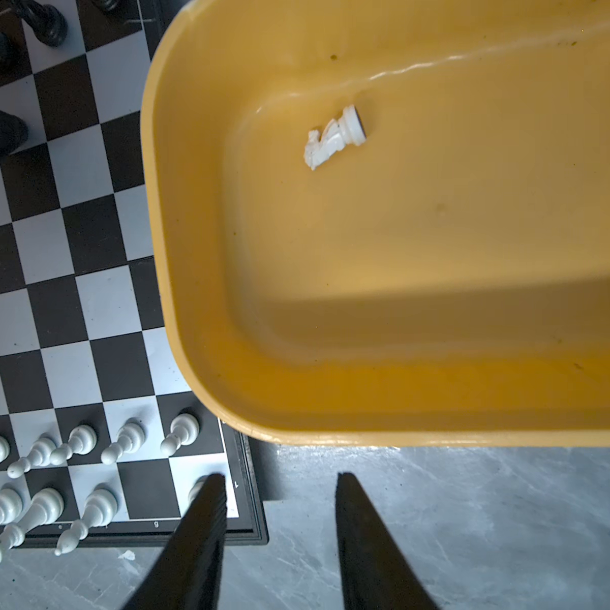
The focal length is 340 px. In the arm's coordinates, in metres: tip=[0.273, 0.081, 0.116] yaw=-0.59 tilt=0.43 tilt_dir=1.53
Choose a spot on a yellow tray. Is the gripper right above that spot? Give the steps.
Yellow tray: at (513, 278)
Going straight down, the gripper lands at: (301, 422)
Gap right in the image ≈ 0.094 m
Gap up in the image ≈ 0.051 m
Image right, in the arm's axes = (cos(yaw), sin(yaw)) = (cos(-0.59), sin(-0.59)) = (0.831, -0.556)
Image up, in the arm's axes = (-sin(yaw), cos(yaw)) = (0.556, 0.831)
Move = gap right × image right + gap up × image up = 0.094 × (0.831, -0.556) + 0.051 × (0.556, 0.831) = (0.106, -0.010) m
Target = tip + move = (0.273, 0.081) + (0.106, -0.010) = (0.379, 0.071) m
Length of the move = √(0.106² + (-0.010)²) = 0.106 m
Lined up (within 0.02 m)? 0.106 ≥ 0.02, so no
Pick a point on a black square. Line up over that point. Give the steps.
Black square: at (120, 357)
Going straight down, the gripper lands at: (301, 422)
Gap right in the image ≈ -0.112 m
Gap up in the image ≈ 0.008 m
Image right, in the arm's axes = (cos(yaw), sin(yaw)) = (cos(-0.59), sin(-0.59)) = (0.831, -0.556)
Image up, in the arm's axes = (-sin(yaw), cos(yaw)) = (0.556, 0.831)
Move = gap right × image right + gap up × image up = -0.112 × (0.831, -0.556) + 0.008 × (0.556, 0.831) = (-0.089, 0.069) m
Target = tip + move = (0.273, 0.081) + (-0.089, 0.069) = (0.184, 0.150) m
Length of the move = √((-0.089)² + 0.069²) = 0.113 m
Lined up to begin with (within 0.02 m)? 0.113 ≥ 0.02, so no
